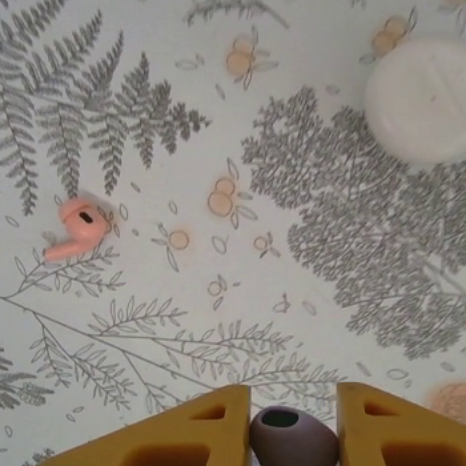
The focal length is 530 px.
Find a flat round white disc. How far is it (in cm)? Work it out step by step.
Location: (429, 99)
Edge pixels: (429, 37), (429, 163)
Apparent span = 163 - 37 = 126 px
Physical span ≈ 4.8 cm
Depth = focal length × physical span / apparent span = 530 × 4.8 / 126 = 20.2 cm
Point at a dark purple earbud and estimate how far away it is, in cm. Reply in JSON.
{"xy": [293, 456], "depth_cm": 8.3}
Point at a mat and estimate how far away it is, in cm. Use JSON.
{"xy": [396, 236], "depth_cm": 22.7}
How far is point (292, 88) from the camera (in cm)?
22.2
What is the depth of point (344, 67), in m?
0.220
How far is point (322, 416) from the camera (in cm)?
23.6
